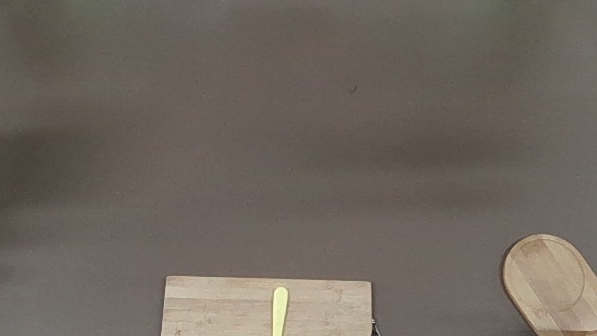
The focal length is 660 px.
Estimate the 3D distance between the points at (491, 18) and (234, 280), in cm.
69.0
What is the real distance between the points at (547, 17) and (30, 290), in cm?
104.6
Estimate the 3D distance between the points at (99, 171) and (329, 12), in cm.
51.7
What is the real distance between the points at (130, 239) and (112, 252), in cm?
3.6
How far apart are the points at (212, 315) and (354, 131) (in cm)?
40.2
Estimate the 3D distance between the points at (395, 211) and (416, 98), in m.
0.220
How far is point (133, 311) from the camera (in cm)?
106.2
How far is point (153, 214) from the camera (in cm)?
112.0
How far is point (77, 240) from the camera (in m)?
1.108
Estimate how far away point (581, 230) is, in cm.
109.3
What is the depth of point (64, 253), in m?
1.099
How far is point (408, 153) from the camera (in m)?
1.147
